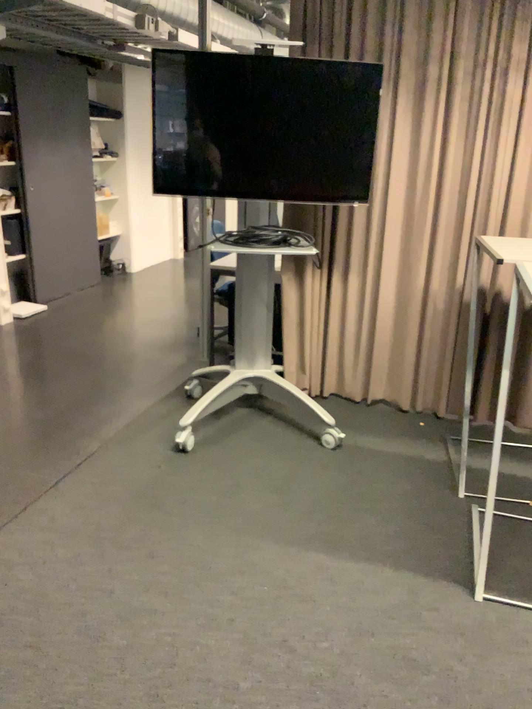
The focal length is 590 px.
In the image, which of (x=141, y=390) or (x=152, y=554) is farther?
(x=141, y=390)

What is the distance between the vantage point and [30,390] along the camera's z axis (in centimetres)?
365

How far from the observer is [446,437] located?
327 cm

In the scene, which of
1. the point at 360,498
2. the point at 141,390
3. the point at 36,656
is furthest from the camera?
the point at 141,390

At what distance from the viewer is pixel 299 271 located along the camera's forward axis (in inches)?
135

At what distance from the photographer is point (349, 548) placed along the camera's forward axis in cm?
233

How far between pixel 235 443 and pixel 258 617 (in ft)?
3.97

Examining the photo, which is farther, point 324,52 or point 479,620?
point 324,52

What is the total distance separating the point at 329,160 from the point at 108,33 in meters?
2.03

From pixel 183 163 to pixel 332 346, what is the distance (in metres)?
1.37

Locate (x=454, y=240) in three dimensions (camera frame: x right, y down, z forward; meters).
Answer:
(1.03, -0.57, 3.21)

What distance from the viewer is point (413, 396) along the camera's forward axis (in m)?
3.50

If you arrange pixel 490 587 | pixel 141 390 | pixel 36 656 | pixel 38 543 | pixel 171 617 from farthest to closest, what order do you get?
pixel 141 390 → pixel 38 543 → pixel 490 587 → pixel 171 617 → pixel 36 656

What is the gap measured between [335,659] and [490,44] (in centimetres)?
276

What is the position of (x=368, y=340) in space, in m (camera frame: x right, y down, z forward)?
(0.61, -0.04, 3.51)

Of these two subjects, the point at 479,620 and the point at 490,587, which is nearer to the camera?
the point at 479,620

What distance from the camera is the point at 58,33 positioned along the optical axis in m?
4.01

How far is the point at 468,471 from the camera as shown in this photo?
282 centimetres

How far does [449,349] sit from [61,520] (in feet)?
7.30

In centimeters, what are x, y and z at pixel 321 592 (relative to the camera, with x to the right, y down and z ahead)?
(20, 87, 209)

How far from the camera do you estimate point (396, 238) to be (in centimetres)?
330

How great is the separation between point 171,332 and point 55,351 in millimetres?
946

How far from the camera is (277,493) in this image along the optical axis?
2686 millimetres
